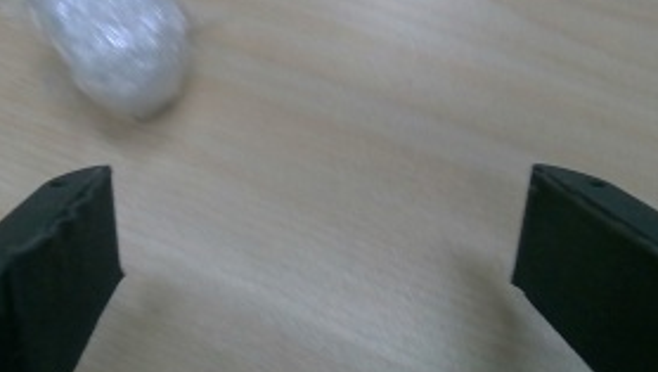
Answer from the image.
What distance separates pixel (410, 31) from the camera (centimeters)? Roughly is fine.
15 cm.
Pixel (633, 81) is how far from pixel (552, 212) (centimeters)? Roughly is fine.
9 cm.
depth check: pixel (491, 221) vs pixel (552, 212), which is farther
Pixel (491, 221).
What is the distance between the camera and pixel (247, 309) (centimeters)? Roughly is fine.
11 cm.
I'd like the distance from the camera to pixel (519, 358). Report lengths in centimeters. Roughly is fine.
11 cm.
